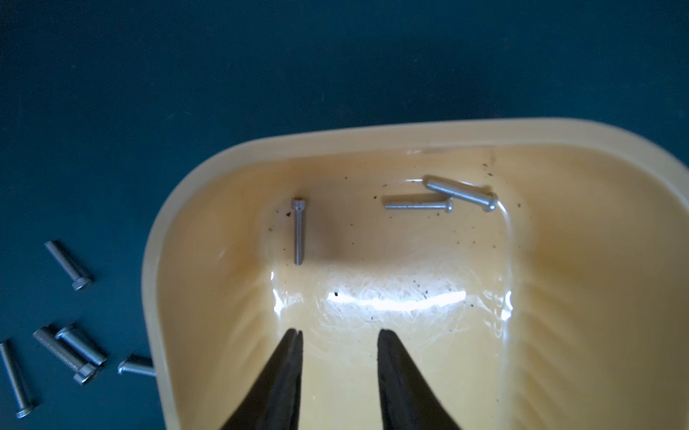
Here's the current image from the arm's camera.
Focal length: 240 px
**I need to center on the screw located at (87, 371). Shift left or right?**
Left, as far as I can tell.

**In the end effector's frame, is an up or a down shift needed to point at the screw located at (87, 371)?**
Move down.

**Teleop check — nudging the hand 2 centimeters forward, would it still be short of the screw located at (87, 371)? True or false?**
True

